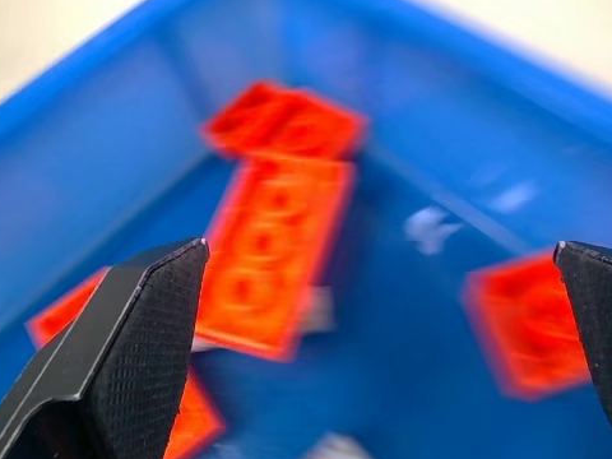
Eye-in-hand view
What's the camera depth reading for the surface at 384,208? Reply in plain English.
That's 0.188 m.
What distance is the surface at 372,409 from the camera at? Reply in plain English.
It's about 0.152 m away.
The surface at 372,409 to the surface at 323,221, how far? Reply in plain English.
approx 0.059 m
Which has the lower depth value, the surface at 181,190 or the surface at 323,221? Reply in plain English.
The surface at 323,221 is nearer the lens.
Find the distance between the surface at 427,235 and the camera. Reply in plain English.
0.180 m or so.
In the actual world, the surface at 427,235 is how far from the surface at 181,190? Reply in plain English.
About 0.097 m, straight-line.
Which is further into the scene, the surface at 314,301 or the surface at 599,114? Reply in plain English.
The surface at 314,301, I'd say.
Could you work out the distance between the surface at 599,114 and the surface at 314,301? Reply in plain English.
About 0.102 m, straight-line.
